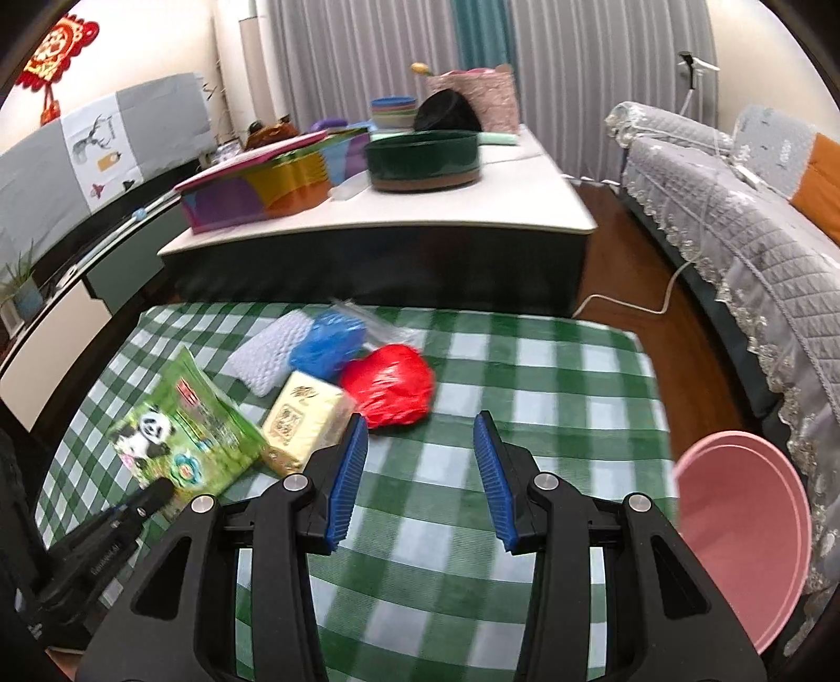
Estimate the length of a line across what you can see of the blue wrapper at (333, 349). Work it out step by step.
Actual size ≈ 3.9 cm
Edge pixels: (308, 332), (350, 361)
Size in pixels = √((350 - 308)² + (361 - 332)²) = 51 px
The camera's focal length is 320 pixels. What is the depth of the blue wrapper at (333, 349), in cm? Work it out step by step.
Distance = focal length × actual size / size in pixels = 320 × 3.9 / 51 = 24.5 cm
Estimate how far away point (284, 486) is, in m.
0.073
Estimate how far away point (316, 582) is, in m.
0.152
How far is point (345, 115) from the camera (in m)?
1.756
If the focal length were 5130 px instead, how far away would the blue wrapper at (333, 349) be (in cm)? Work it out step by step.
Distance = focal length × actual size / size in pixels = 5130 × 3.9 / 51 = 392.3 cm
